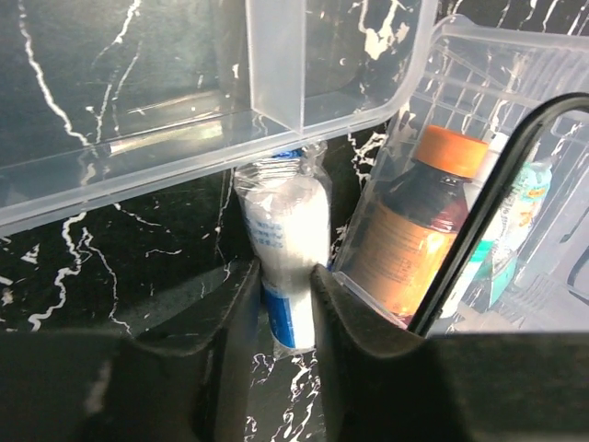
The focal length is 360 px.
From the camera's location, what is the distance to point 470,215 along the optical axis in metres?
0.11

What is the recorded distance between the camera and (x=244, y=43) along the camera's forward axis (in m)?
0.11

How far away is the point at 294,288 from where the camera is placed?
0.15 meters

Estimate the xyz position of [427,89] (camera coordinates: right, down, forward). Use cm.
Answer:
(6.7, -6.4, 17.2)

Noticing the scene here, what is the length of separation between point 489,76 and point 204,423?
0.17 metres

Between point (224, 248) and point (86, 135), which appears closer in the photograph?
point (86, 135)

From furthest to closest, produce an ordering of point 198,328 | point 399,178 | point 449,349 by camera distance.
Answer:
1. point 399,178
2. point 198,328
3. point 449,349

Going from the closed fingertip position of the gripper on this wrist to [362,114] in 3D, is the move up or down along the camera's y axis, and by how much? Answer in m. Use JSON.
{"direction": "up", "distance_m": 0.057}

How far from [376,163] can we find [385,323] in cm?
11.2

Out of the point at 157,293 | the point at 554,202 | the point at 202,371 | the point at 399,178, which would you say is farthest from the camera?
the point at 554,202

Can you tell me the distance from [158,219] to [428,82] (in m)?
0.14

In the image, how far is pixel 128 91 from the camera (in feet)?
0.32

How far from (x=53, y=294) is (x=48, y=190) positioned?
0.04 m

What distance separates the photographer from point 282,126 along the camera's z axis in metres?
0.12

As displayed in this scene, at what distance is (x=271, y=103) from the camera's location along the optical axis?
0.394 feet

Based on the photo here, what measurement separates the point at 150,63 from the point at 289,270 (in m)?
0.09

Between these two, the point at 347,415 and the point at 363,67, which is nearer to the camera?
the point at 347,415

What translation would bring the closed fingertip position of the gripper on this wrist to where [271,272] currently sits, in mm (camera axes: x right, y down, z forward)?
(-5, 0, -5)

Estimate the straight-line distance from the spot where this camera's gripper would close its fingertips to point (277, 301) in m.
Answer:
0.01

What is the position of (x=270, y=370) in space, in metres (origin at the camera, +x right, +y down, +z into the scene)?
(-0.011, 0.090, 0.220)

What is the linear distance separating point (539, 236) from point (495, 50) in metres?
0.21

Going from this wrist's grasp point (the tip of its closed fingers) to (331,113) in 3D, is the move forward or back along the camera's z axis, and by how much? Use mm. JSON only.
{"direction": "back", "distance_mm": 18}

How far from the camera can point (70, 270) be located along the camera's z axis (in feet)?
0.38

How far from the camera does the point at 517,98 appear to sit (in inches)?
5.93

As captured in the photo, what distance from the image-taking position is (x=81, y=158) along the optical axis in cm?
10.0

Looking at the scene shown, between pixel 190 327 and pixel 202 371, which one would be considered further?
pixel 190 327

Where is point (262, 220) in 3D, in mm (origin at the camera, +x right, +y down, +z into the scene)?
(-9, -1, 131)
